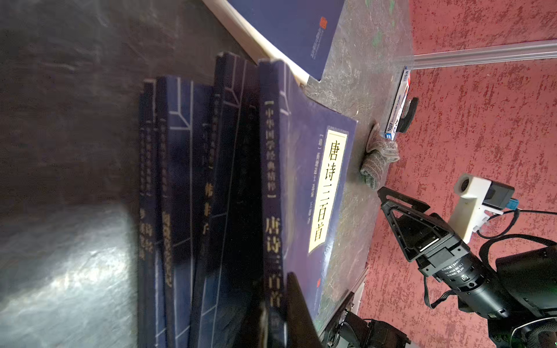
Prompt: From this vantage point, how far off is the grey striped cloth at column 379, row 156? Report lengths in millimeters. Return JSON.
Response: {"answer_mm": 409}

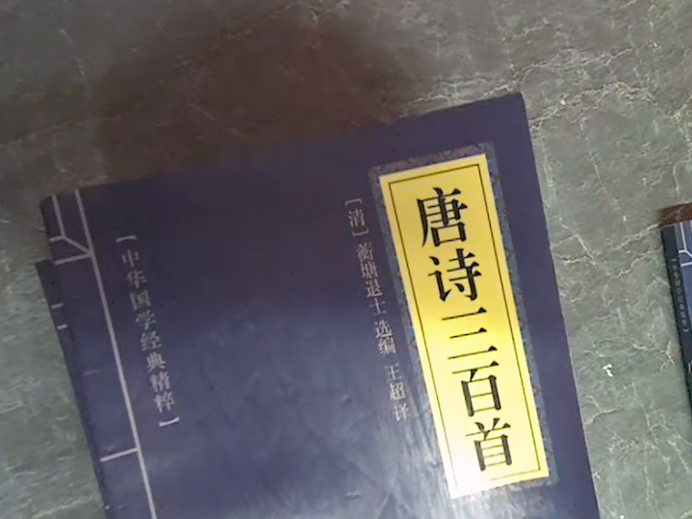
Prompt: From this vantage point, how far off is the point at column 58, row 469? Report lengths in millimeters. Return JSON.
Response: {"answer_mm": 227}

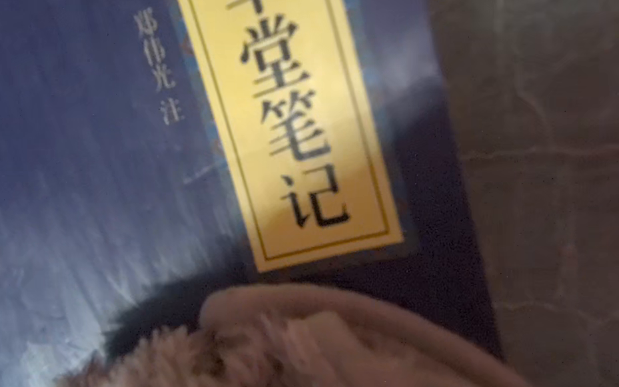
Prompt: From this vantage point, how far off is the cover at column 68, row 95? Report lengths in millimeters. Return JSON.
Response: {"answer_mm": 93}

